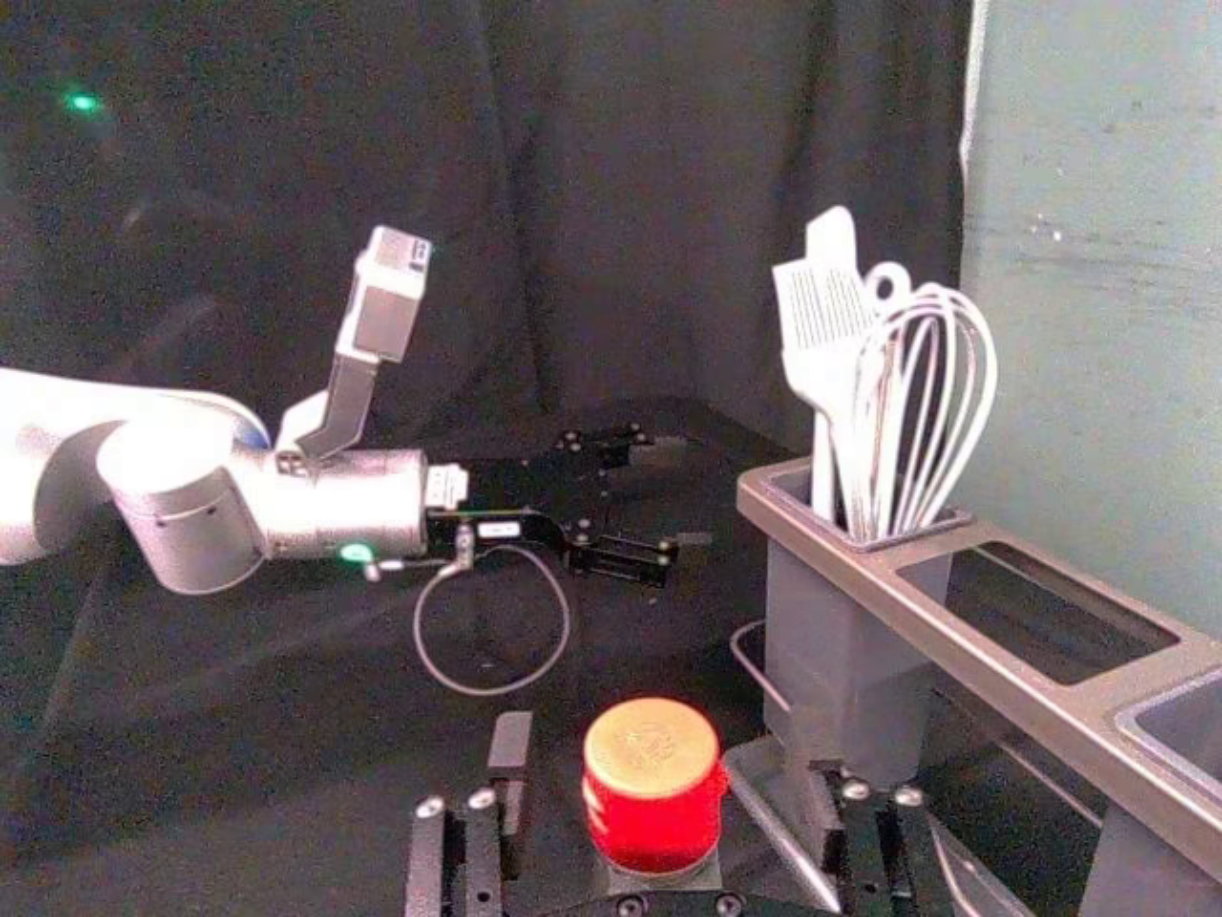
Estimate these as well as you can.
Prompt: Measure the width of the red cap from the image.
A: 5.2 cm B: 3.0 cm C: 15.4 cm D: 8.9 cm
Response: B

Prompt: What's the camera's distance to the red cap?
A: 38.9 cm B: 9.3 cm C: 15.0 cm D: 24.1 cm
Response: C

